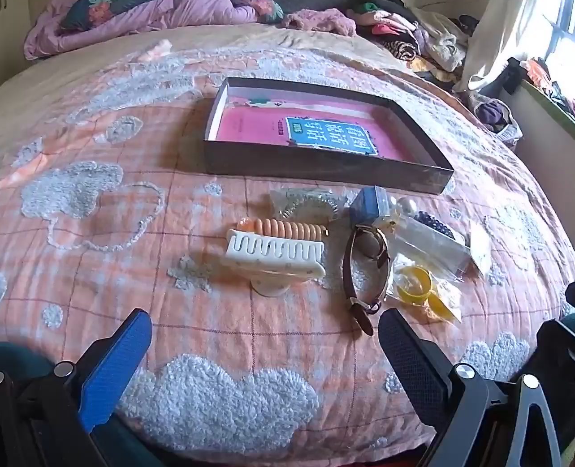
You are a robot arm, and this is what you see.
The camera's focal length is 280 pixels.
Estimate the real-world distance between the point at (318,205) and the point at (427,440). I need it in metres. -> Around 0.280 metres.
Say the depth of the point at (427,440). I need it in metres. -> Around 0.205 metres.
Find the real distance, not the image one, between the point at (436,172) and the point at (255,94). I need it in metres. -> Around 0.310 metres.
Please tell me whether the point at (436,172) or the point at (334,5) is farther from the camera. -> The point at (334,5).
